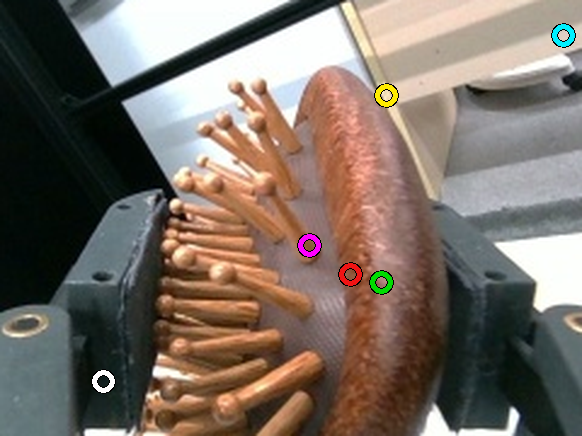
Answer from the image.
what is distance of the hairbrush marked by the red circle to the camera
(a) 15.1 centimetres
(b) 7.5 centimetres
(b) 7.5 centimetres
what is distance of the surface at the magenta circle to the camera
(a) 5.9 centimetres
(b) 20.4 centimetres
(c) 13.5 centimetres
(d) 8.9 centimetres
(d) 8.9 centimetres
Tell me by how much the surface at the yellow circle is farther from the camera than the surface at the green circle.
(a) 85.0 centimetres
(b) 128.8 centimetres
(b) 128.8 centimetres
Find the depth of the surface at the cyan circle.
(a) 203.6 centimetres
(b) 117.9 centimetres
(b) 117.9 centimetres
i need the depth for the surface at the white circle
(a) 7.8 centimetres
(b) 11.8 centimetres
(a) 7.8 centimetres
